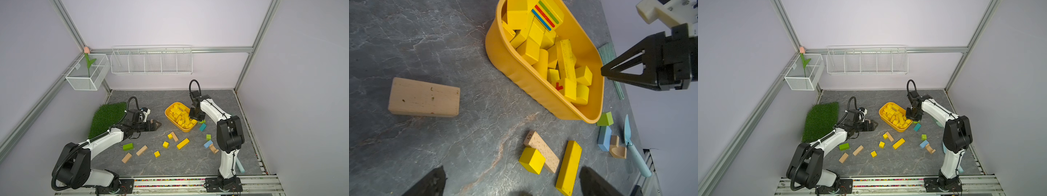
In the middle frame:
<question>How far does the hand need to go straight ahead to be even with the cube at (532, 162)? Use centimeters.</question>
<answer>7.7 centimeters</answer>
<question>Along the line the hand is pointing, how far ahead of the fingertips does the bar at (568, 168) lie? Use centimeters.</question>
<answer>11.0 centimeters</answer>
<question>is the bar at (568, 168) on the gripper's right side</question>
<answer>yes</answer>
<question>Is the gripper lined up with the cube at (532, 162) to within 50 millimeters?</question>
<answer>no</answer>
